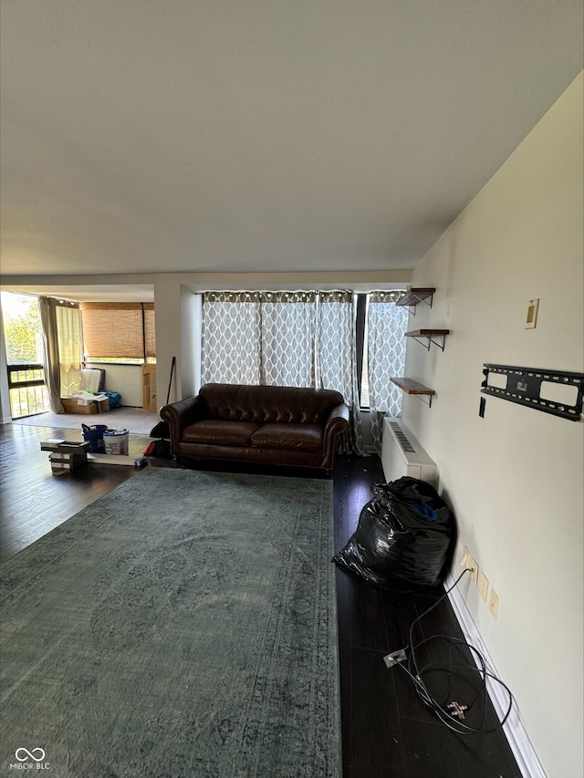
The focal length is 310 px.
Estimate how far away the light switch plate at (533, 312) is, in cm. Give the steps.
Edge pixels: (534, 299), (530, 329)
Physical size ≈ 11.3 cm
Apparent size = √((534 - 530)² + (329 - 299)²) = 30 px
Depth = focal length · physical size / apparent size = 310 · 11.3 / 30 = 116.8 cm
